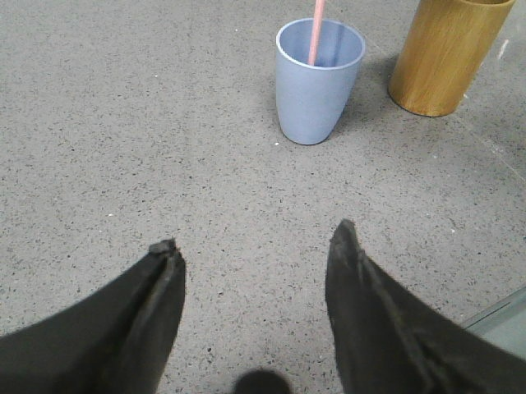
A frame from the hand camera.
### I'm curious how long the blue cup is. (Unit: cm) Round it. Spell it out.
ten centimetres

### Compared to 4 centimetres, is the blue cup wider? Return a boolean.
true

